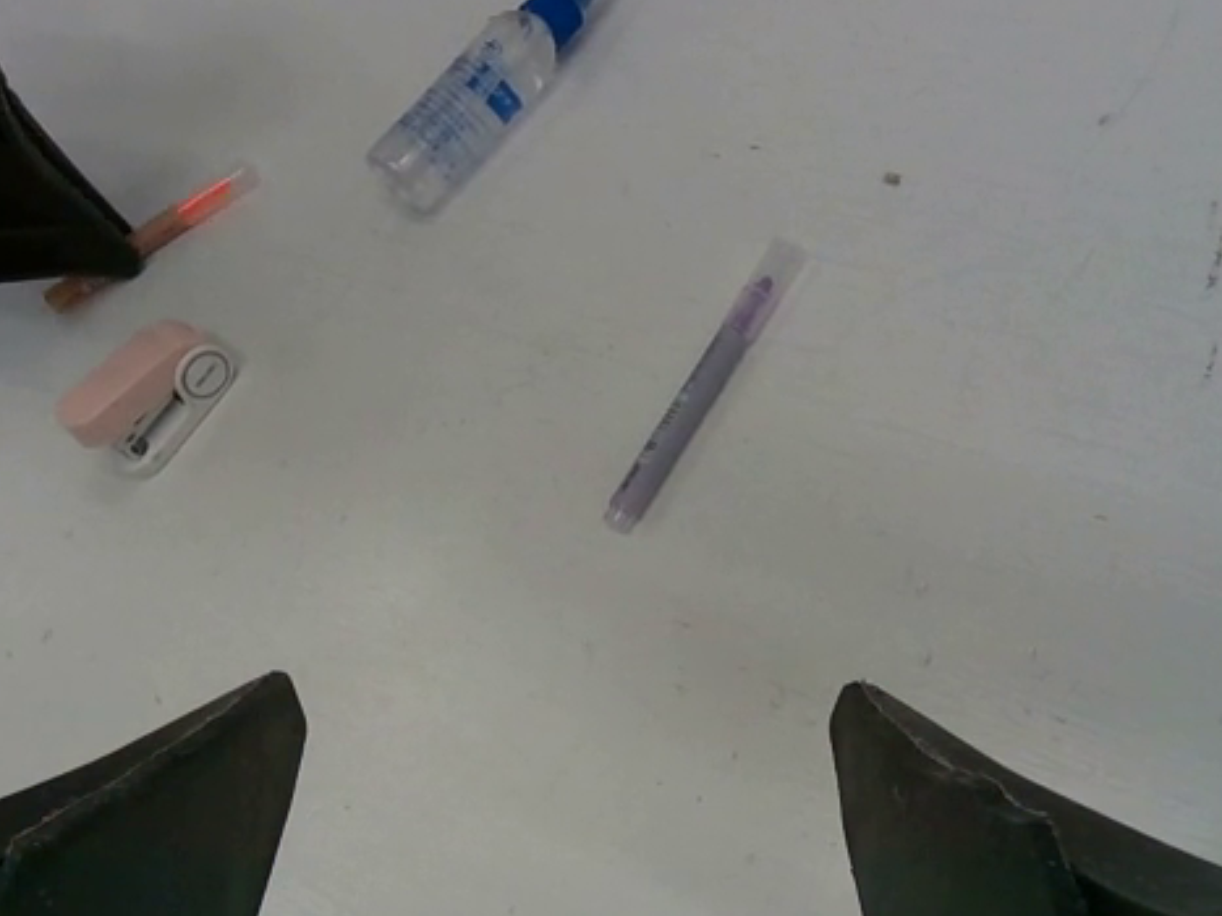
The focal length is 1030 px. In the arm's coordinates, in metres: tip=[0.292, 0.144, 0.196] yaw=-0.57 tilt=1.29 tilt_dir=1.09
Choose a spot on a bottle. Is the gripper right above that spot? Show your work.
Bottle: pixel (482, 92)
Where the gripper would land: (760, 863)
Offset right in the picture ≈ -0.093 m
Offset up in the picture ≈ 0.308 m
Picture right, in the arm's axes = (cos(yaw), sin(yaw)) = (cos(-0.57), sin(-0.57)) = (0.842, -0.540)
Picture up, in the arm's axes = (-sin(yaw), cos(yaw)) = (0.540, 0.842)
Move = offset right · picture right + offset up · picture up = -0.093 · (0.842, -0.540) + 0.308 · (0.540, 0.842) = (0.088, 0.310) m
Target = tip + move = (0.292, 0.144) + (0.088, 0.310) = (0.380, 0.454) m
Distance to move = √(0.088² + 0.310²) = 0.322 m
Lined up (within 0.02 m)? 0.322 ≥ 0.02, so no
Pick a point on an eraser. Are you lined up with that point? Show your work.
Eraser: pixel (150, 393)
Where the gripper would land: (760, 863)
Offset right in the picture ≈ -0.227 m
Offset up in the picture ≈ 0.184 m
Picture right, in the arm's axes = (cos(yaw), sin(yaw)) = (cos(-0.57), sin(-0.57)) = (0.842, -0.540)
Picture up, in the arm's axes = (-sin(yaw), cos(yaw)) = (0.540, 0.842)
Move = offset right · picture right + offset up · picture up = -0.227 · (0.842, -0.540) + 0.184 · (0.540, 0.842) = (-0.092, 0.278) m
Target = tip + move = (0.292, 0.144) + (-0.092, 0.278) = (0.200, 0.422) m
Distance to move = √((-0.092)² + 0.278²) = 0.293 m
Lined up (within 0.02 m)? 0.293 ≥ 0.02, so no
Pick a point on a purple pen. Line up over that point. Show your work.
Purple pen: pixel (699, 388)
Where the gripper would land: (760, 863)
Offset right in the picture ≈ -0.011 m
Offset up in the picture ≈ 0.159 m
Picture right, in the arm's axes = (cos(yaw), sin(yaw)) = (cos(-0.57), sin(-0.57)) = (0.842, -0.540)
Picture up, in the arm's axes = (-sin(yaw), cos(yaw)) = (0.540, 0.842)
Move = offset right · picture right + offset up · picture up = -0.011 · (0.842, -0.540) + 0.159 · (0.540, 0.842) = (0.077, 0.140) m
Target = tip + move = (0.292, 0.144) + (0.077, 0.140) = (0.369, 0.284) m
Distance to move = √(0.077² + 0.140²) = 0.160 m
Lined up already (within 0.02 m)? 0.160 ≥ 0.02, so no
